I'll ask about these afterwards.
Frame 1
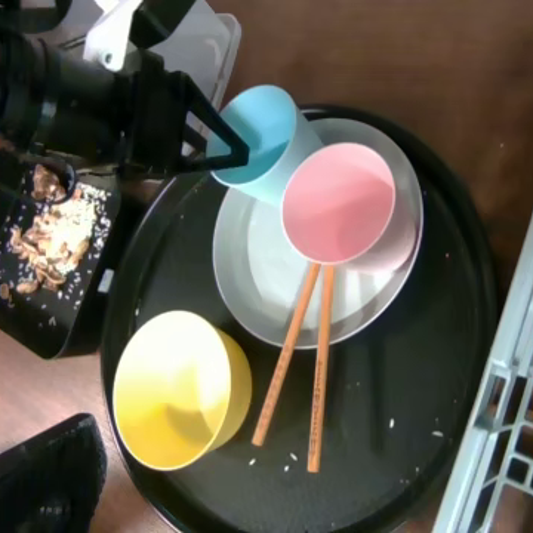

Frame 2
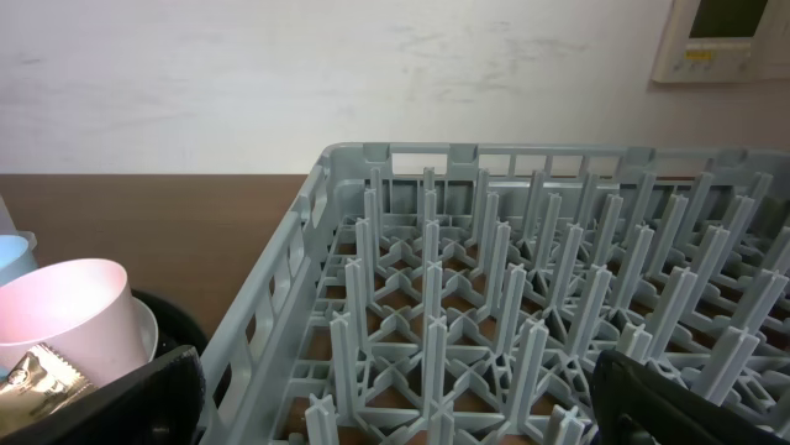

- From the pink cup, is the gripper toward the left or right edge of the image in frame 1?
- Left.
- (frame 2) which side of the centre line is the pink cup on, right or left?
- Left.
